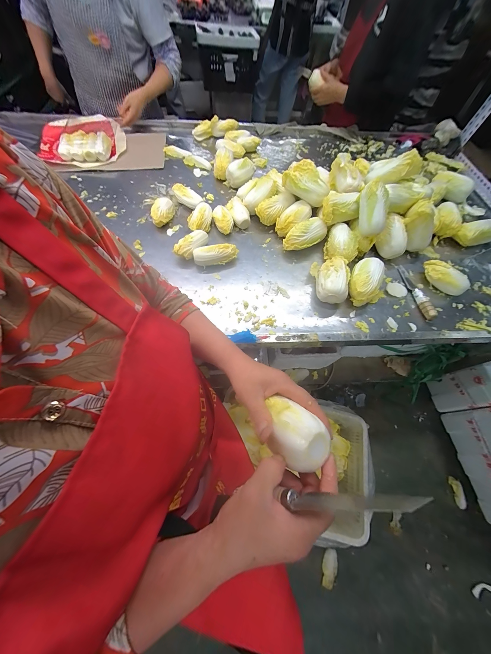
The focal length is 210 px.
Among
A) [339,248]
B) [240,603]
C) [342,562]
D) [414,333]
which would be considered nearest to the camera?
[240,603]

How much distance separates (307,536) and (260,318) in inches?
16.28

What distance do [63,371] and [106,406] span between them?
40 mm

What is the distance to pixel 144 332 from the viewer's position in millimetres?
216

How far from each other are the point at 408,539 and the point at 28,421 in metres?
1.537

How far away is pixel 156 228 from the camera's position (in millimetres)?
665

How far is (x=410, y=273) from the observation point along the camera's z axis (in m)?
0.642

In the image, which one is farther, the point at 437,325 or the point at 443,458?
the point at 443,458

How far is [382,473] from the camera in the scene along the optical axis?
1.074 m

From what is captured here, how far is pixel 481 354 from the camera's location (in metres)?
0.864

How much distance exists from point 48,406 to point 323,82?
1.330 m

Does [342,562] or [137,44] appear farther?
[342,562]

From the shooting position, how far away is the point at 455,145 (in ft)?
2.925

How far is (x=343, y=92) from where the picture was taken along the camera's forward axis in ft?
2.844

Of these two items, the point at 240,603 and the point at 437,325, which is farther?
the point at 437,325

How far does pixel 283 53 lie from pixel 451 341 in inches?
101.84

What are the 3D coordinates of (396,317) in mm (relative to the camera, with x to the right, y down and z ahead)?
(398, -25, 563)

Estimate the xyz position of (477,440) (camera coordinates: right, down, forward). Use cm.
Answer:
(100.7, 49.3, 92.8)

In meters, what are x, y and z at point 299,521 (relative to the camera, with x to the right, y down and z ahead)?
(0.047, 0.168, 0.186)

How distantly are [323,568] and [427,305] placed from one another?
1155 mm

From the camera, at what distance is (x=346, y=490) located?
0.884 meters

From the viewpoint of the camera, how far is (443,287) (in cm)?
59.6

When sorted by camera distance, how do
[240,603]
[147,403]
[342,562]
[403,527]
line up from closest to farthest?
[147,403]
[240,603]
[342,562]
[403,527]
